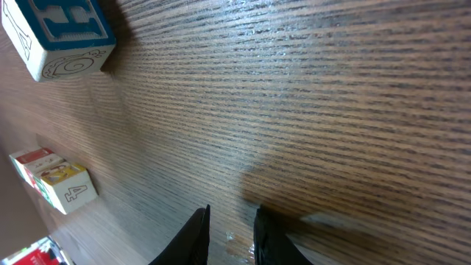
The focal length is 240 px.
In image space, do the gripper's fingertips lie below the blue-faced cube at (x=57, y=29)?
Yes.
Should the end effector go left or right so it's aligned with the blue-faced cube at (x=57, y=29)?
My answer: left.
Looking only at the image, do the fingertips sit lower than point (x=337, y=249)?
No.
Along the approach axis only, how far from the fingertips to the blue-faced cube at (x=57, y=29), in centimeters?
2.8 cm ahead.
